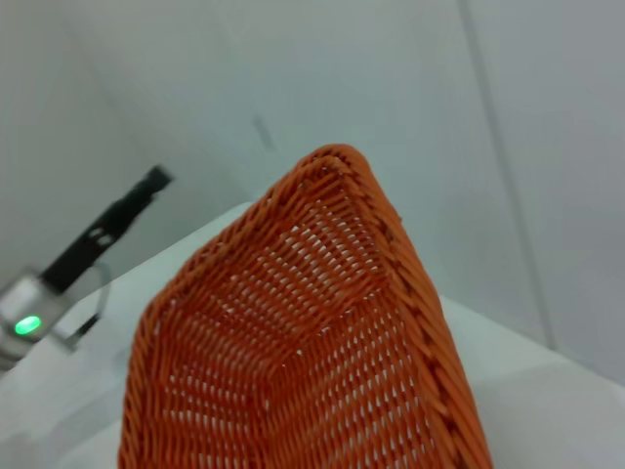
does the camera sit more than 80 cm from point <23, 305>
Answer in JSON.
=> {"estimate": false}
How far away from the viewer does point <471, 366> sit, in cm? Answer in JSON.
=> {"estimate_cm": 53.4}
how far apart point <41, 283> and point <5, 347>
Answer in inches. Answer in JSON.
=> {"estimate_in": 2.8}
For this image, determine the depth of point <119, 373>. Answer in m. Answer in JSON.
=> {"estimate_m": 0.771}
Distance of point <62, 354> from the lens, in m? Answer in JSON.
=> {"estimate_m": 0.864}
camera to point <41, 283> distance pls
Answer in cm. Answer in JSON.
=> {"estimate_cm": 61.5}
